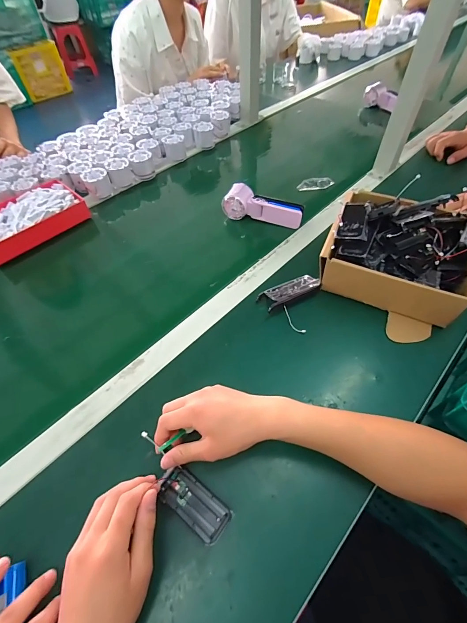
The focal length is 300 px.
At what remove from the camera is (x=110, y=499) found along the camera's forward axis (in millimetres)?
291

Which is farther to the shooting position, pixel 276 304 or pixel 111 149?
pixel 111 149

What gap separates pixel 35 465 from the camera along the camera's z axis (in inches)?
14.41

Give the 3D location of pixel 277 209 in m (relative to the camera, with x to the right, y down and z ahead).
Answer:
(0.089, -0.207, 0.610)

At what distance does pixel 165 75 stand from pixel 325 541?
139.1 centimetres

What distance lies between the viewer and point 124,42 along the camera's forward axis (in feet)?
3.180

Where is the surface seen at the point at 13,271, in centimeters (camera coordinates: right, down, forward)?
(-44.9, -8.1, 61.3)

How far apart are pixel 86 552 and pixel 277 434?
20.1 centimetres

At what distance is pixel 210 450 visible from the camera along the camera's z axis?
0.322 meters

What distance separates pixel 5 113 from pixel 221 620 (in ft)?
4.355

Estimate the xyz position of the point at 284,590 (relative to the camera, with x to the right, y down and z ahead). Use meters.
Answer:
(0.050, 0.276, 0.297)

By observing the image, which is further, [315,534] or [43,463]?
[43,463]

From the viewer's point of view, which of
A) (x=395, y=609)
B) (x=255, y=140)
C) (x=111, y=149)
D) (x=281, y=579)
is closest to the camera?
(x=281, y=579)

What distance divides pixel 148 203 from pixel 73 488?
0.672 meters

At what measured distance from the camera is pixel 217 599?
29.0 cm

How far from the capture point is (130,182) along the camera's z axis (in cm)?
73.8

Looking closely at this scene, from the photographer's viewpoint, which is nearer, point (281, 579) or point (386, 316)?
point (281, 579)

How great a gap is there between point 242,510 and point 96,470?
190 millimetres

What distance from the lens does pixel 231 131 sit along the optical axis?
0.899 metres

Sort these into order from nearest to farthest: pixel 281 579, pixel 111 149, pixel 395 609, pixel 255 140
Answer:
pixel 281 579, pixel 395 609, pixel 111 149, pixel 255 140

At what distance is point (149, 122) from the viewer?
835 millimetres

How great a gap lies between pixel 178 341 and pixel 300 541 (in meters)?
0.289

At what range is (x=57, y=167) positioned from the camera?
70.4 centimetres
